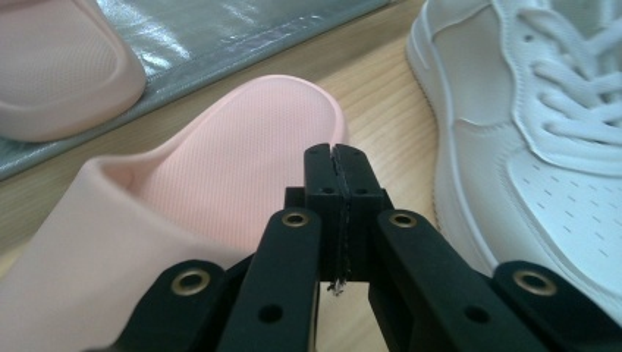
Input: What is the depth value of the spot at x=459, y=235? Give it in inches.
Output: Approximately 6.7 inches.
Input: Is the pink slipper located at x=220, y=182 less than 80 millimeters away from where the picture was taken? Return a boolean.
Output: false
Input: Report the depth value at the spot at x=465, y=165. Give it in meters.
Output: The spot at x=465, y=165 sits about 0.174 meters away.
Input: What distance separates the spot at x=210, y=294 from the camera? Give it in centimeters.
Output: Roughly 5.8 centimeters from the viewpoint.
